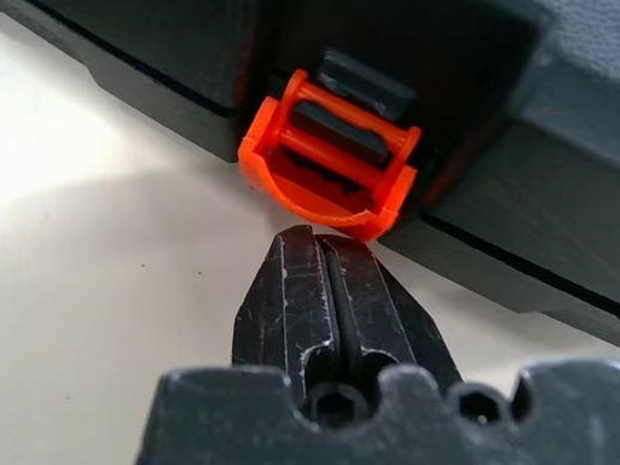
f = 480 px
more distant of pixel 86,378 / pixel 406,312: Pixel 86,378
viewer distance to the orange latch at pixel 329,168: 8.2 cm
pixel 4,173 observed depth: 10.9 cm
